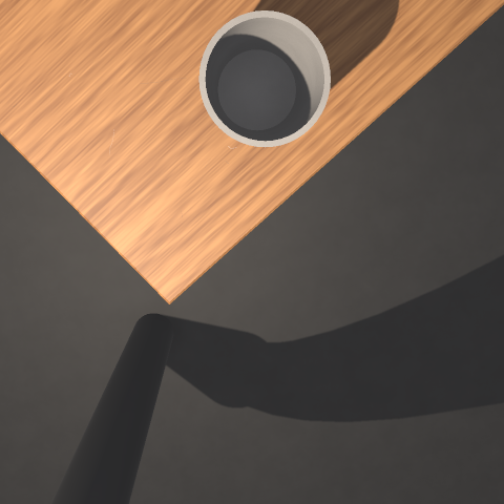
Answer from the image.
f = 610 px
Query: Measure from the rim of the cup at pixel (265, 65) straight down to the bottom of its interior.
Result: 11.3 cm
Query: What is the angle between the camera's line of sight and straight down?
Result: 12 degrees
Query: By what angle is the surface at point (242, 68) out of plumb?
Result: 90 degrees
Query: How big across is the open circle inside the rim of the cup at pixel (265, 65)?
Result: 7.4 cm
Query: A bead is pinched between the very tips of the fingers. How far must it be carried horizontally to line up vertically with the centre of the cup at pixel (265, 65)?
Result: 6.6 cm
